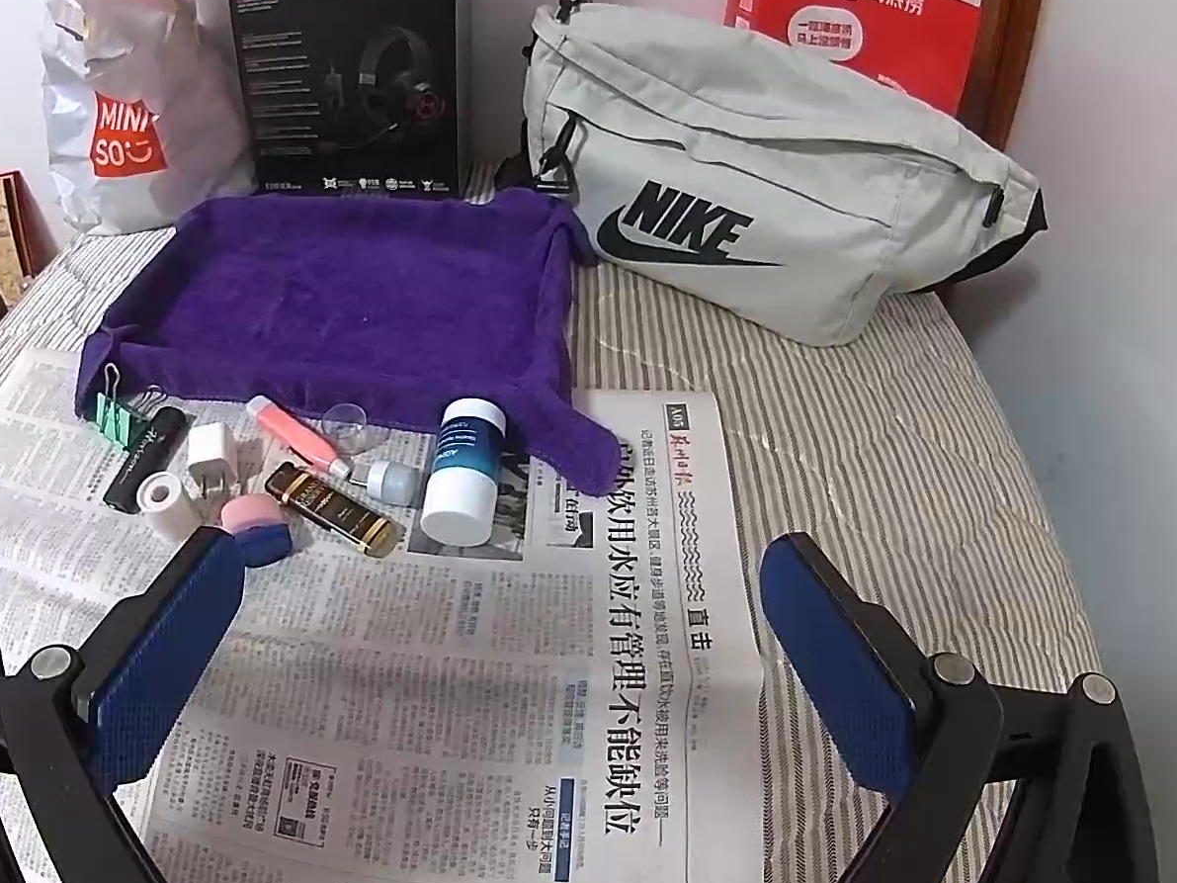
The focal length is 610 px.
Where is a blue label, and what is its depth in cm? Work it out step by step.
Pixel: (470, 443)
Edges: (438, 441), (498, 449)
Apparent span = sqrt((498 - 438)^2 + (449 - 441)^2) = 61 px
True span ≈ 3.2 cm
Distance from the camera = focal length * true span / apparent span = 610 * 3.2 / 61 = 32.0 cm
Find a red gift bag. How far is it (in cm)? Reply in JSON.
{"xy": [877, 23], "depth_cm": 39.6}
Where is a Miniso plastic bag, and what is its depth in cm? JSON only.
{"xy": [146, 134], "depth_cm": 44.9}
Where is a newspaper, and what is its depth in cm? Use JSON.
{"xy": [492, 755], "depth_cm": 22.4}
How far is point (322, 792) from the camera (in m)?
0.206
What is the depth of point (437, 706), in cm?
23.8
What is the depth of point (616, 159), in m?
0.424
